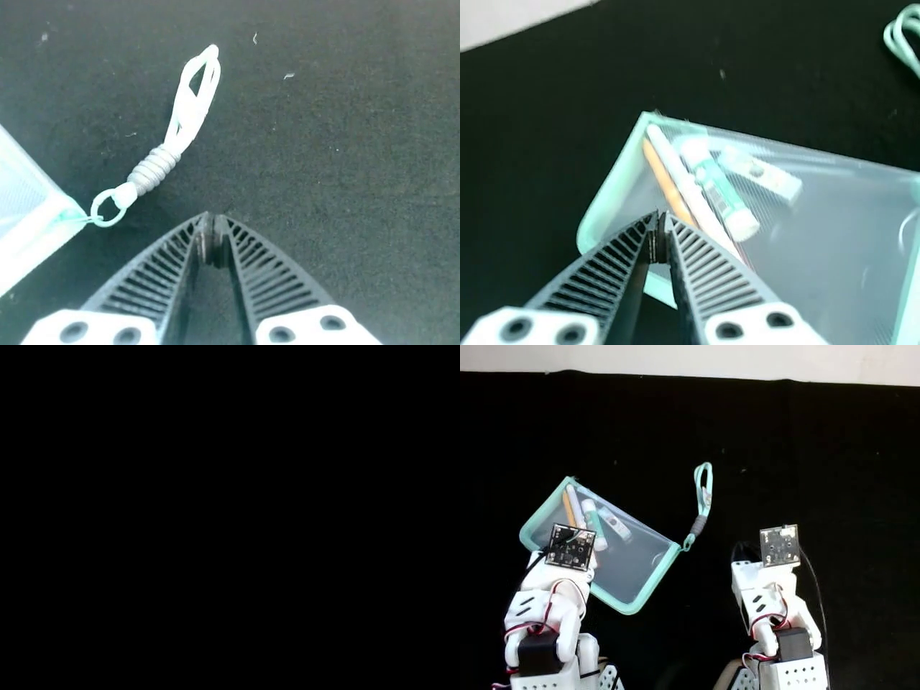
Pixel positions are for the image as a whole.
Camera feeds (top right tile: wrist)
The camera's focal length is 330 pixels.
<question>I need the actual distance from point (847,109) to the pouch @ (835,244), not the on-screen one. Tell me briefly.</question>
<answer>About 10.1 centimeters.</answer>
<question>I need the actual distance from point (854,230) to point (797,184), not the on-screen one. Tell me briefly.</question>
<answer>About 4.5 centimeters.</answer>
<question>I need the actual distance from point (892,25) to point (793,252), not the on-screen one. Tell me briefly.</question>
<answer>About 20.0 centimeters.</answer>
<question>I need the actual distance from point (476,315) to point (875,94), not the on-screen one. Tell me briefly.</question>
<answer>About 34.1 centimeters.</answer>
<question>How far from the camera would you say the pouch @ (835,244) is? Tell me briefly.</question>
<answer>Roughly 20.7 centimeters.</answer>
